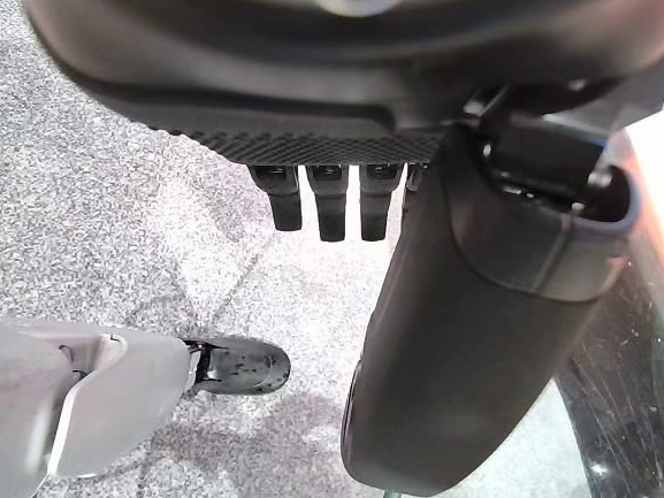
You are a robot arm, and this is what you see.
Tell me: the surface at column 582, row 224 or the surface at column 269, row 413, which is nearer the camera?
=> The surface at column 582, row 224 sits closer.
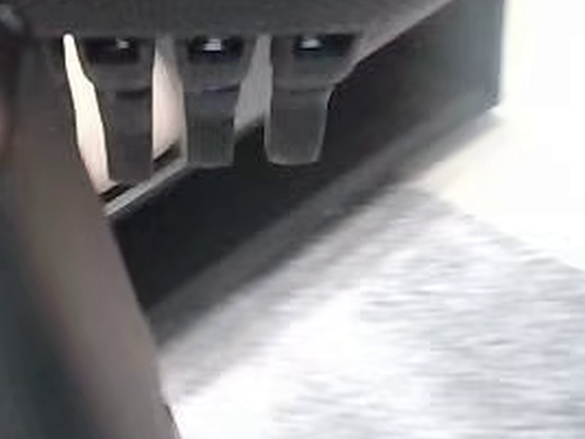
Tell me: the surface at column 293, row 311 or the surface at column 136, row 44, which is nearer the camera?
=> The surface at column 136, row 44 sits closer.
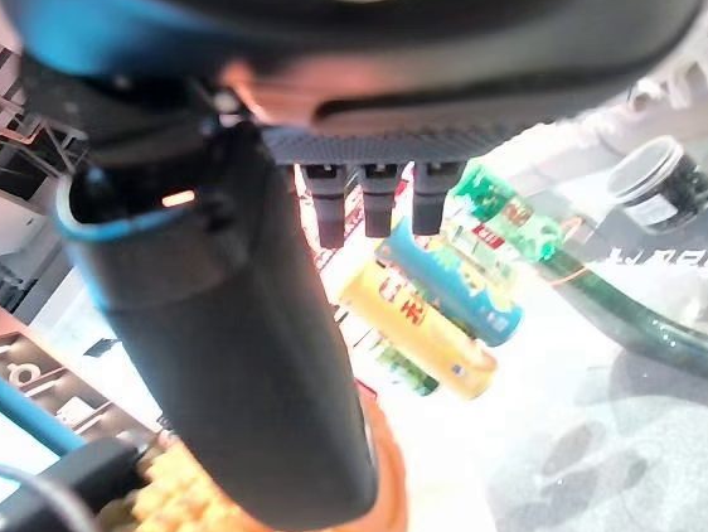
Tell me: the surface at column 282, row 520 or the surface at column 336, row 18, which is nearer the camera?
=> The surface at column 336, row 18 sits closer.
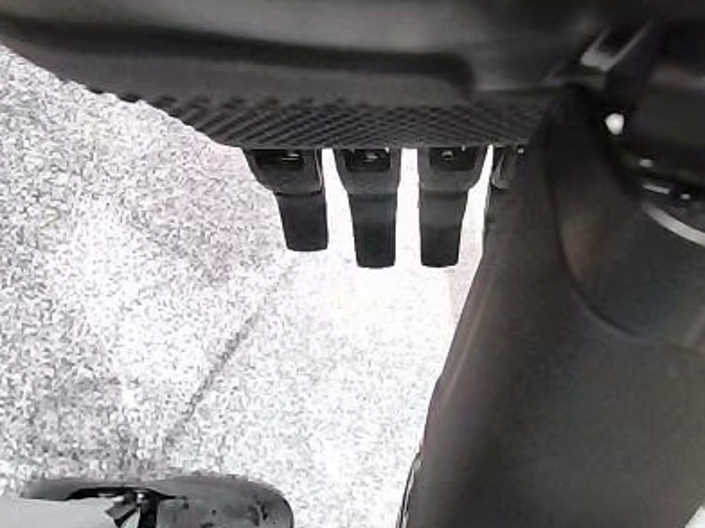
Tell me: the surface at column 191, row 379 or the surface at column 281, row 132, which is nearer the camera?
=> The surface at column 281, row 132 sits closer.
